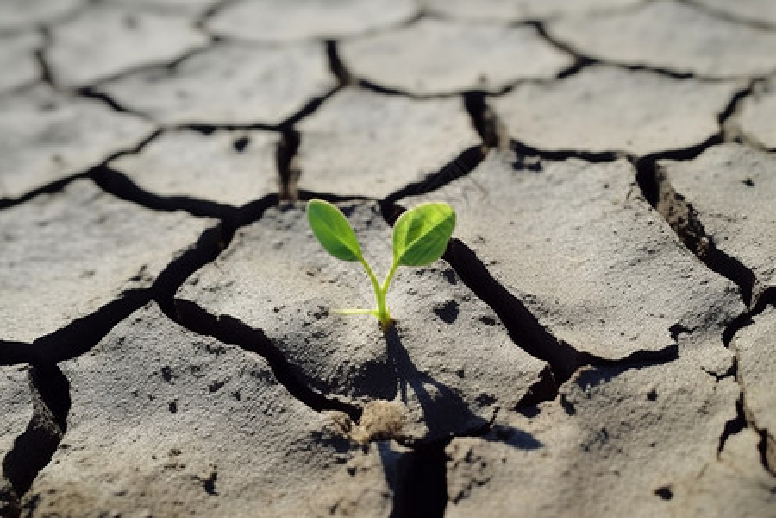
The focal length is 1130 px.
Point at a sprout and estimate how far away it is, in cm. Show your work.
Position in the image: (407, 244)
Endpoints: (321, 244), (447, 242)
Size in pixels = √((447 − 321)² + (244 − 242)²) = 126 px
True size ≈ 3.6 cm
Distance = focal length × true size / size in pixels = 1130 × 3.6 / 126 = 32.3 cm
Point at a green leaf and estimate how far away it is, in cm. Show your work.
Position in the image: (423, 233)
Endpoints: (397, 263), (449, 206)
Size in pixels = √((449 − 397)² + (263 − 206)²) = 77 px
True size ≈ 2.2 cm
Distance = focal length × true size / size in pixels = 1130 × 2.2 / 77 = 32.3 cm
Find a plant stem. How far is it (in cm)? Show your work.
Position in the image: (380, 294)
Endpoints: (362, 258), (387, 328)
Size in pixels = √((387 − 362)² + (328 − 258)²) = 74 px
True size ≈ 2.3 cm
Distance = focal length × true size / size in pixels = 1130 × 2.3 / 74 = 35.1 cm
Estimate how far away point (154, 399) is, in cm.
33.8
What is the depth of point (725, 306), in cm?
34.4
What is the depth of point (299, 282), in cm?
36.8
